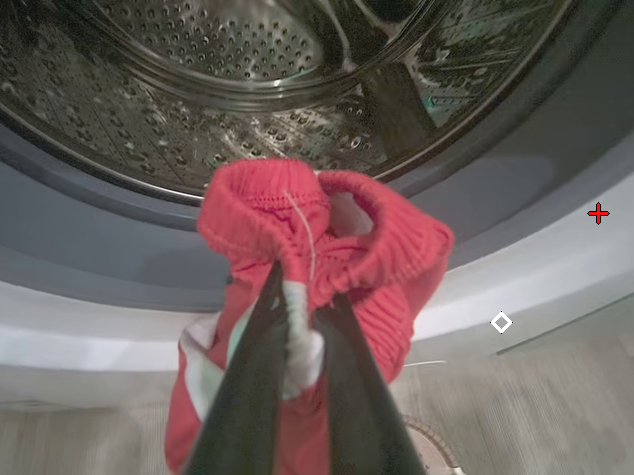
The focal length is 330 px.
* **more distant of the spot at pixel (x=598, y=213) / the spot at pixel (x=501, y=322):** spot at pixel (x=501, y=322)
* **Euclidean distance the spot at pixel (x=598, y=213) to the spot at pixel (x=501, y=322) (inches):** 4.7
